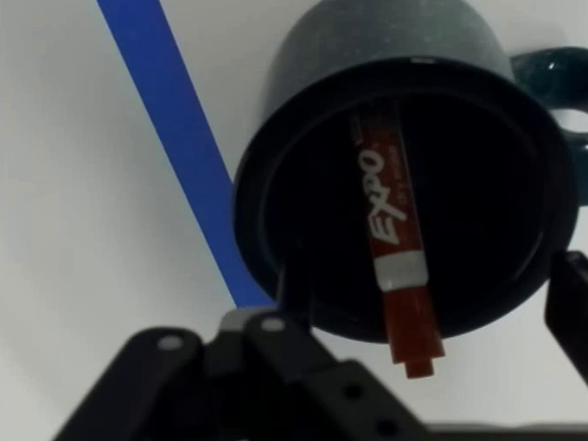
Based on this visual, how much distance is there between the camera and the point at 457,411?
1.217 feet

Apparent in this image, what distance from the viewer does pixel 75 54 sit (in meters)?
0.261

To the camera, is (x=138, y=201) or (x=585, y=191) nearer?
(x=585, y=191)

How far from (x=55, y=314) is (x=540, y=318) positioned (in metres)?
0.258

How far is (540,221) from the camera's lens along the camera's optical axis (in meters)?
0.186

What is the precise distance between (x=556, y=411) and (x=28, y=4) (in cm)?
34.2

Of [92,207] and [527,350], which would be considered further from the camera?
[527,350]

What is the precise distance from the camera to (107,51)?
258 mm

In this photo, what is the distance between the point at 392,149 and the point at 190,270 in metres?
0.151

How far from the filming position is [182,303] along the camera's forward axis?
1.108ft

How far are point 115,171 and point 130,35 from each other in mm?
66

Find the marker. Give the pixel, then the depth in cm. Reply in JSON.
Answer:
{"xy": [397, 239], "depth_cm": 20.3}

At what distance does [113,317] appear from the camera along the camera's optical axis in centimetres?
34.8

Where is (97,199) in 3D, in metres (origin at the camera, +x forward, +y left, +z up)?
(0.302, 0.093, 0.010)

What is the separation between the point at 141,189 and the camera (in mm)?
297

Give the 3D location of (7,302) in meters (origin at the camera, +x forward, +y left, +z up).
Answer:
(0.347, 0.154, -0.044)

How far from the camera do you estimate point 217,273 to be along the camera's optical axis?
0.323m

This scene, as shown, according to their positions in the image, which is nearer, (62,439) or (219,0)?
(62,439)
